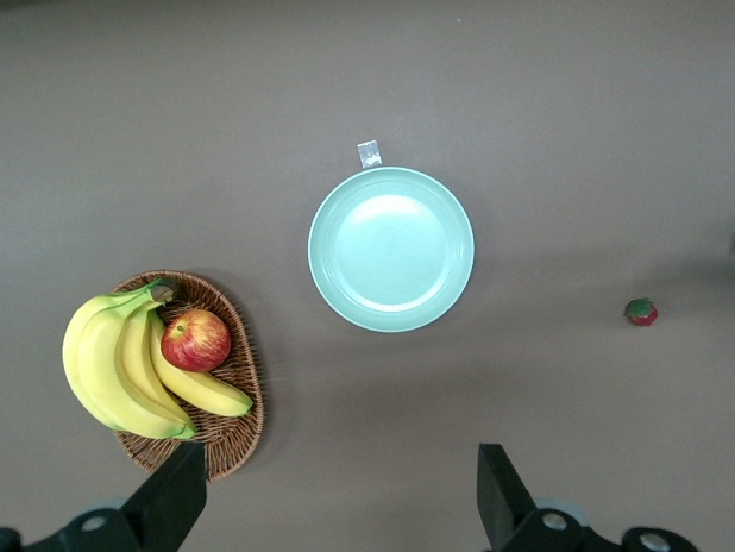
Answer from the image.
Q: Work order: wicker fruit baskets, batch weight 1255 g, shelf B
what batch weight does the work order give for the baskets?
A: The work order gives a batch weight of 1255 g.
Q: Please tell me the depth of the small tape tag at pixel <369, 155> as seen from the camera. Roughly is fine. Tell me briefly.
A: 563 millimeters from the camera.
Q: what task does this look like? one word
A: Sorting
Q: Say how far the spot at <206, 513> is from the wicker basket at pixel <233, 427>. Roughly is fine. Tell me briefly.
A: approx 138 millimeters
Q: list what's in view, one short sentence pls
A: There's a wicker basket holding bananas and a red apple, a light teal plate, a silvery tag, a small strawberry and two black gripper fingers.
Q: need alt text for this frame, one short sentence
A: A robot gripper's view of a grey surface with a fruit basket, an empty plate and a small strawberry.
Q: How far away from the viewer does the wicker basket at pixel <233, 427> sit? Roughly is fine. Tell me briefly.
A: Its depth is about 603 millimeters.
